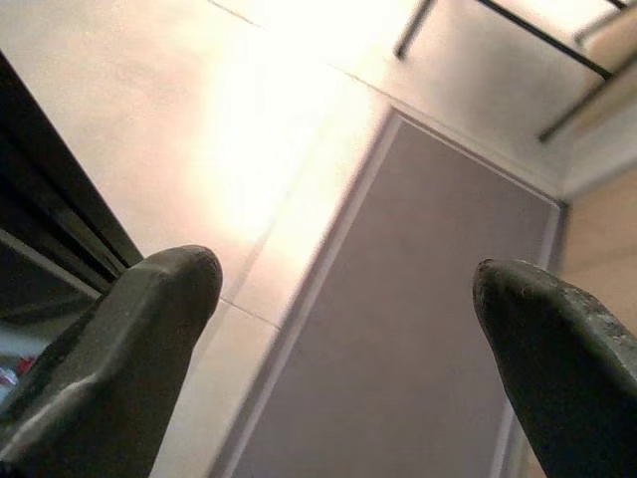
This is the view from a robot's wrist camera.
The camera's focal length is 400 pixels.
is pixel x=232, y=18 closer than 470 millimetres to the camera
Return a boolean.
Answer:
False
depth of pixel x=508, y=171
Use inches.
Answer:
It's about 37.9 inches away.
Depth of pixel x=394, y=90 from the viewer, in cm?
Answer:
It's roughly 98.0 centimetres from the lens.
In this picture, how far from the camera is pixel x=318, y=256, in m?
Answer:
The depth is 0.863 metres.
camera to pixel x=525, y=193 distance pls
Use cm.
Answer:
It's 97.5 centimetres away.
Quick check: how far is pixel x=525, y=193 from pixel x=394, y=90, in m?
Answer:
0.404 metres
